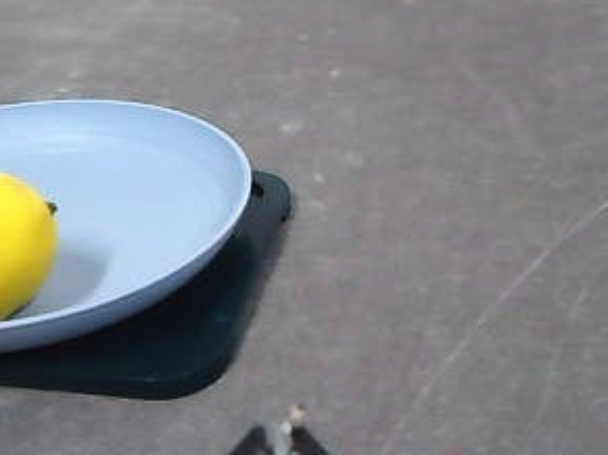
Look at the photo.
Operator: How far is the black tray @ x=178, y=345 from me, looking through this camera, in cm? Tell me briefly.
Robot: Somewhere near 34.5 cm.
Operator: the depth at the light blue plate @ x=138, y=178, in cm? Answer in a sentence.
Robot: Its depth is about 44.4 cm.
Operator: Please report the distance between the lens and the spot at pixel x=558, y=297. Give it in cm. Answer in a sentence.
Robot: It's roughly 37.6 cm from the lens.
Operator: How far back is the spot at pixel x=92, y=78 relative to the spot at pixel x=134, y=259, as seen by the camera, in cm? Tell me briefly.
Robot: About 21.1 cm further away.
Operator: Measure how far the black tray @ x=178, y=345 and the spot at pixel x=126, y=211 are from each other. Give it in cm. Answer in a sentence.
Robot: It comes to 10.0 cm.
